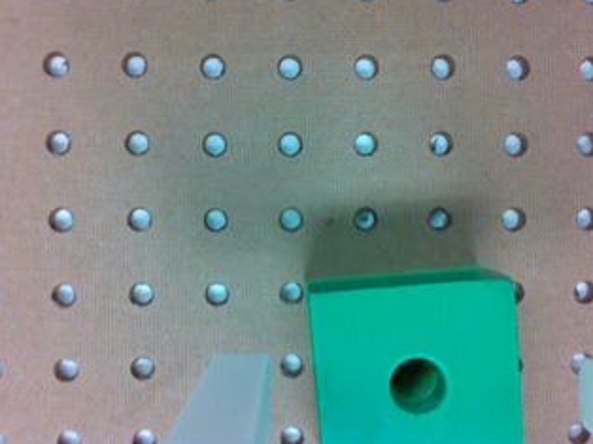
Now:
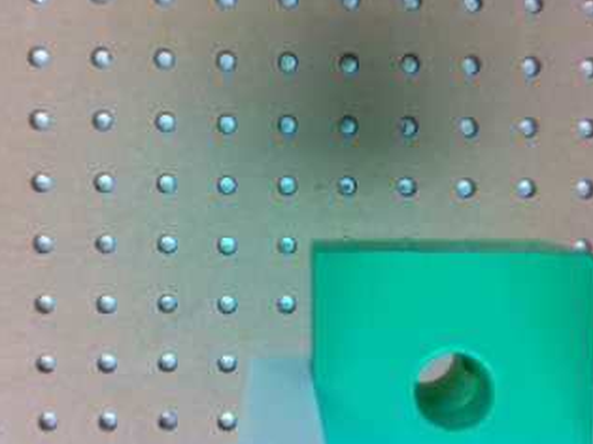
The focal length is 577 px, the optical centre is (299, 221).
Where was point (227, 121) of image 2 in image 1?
[215, 141]
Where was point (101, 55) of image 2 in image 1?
[56, 62]
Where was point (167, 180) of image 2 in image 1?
[140, 215]
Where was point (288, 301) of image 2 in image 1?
[293, 361]
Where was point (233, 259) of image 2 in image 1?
[224, 312]
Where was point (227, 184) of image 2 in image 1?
[216, 219]
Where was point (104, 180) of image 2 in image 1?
[62, 216]
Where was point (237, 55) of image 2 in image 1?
[226, 60]
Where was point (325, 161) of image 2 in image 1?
[338, 189]
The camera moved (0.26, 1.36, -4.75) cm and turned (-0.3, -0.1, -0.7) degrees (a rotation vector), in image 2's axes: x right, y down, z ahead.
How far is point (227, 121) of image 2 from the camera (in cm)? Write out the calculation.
In image 1: (215, 141)
Lens distortion: small
With the camera's turn undone = (215, 141) rotated by (0.3, 0.1, 0.7) degrees = (217, 137)
Disparity in y = 137 - 121 = 16 px
Pixels from centre = 137 - 221 = -84 px
Depth = (focal length * move down - pixels from centre * move ahead) / disparity = (577 * 1.36 - (-84) * (-4.75)) / 16 = (784.72 - 399) / 16 = 385.72 / 16 = 24.1 cm
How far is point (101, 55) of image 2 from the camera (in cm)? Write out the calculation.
In image 1: (56, 62)
Lens distortion: small
With the camera's turn undone = (56, 62) rotated by (0.3, 0.1, 0.7) degrees = (59, 56)
Disparity in x = 59 - 101 = -42 px
Pixels from centre = 59 - 299 = -240 px
Depth = (focal length * move right - pixels from centre * move ahead) / disparity = (577 * 0.26 - (-240) * (-4.75)) / (-42) = (150.02 - 1140) / (-42) = -989.98 / (-42) = 23.6 cm
